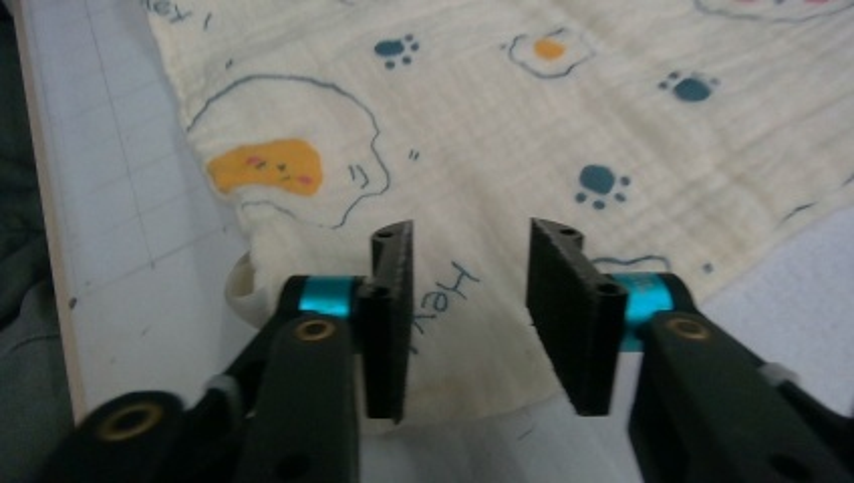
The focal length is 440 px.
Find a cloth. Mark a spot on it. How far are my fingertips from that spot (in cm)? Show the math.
Where the fingertips would meet: at (460, 266), depth ~ 11.2 cm
Cloth: at (482, 111), depth ~ 15.3 cm
Forward = object depth - fingertip depth = 15.3 - 11.2 = 4.1 cm
Right of the fingertips ~ 1.1 cm
Down from the fingertips ~ -5.2 cm
Distance = sqrt(forward**2 + right**2 + down**2) = sqrt(4.1**2 + 1.1**2 + (-5.2)**2) = 6.7 cm
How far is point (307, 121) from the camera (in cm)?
15.7
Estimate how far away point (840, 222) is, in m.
0.126
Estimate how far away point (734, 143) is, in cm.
14.0
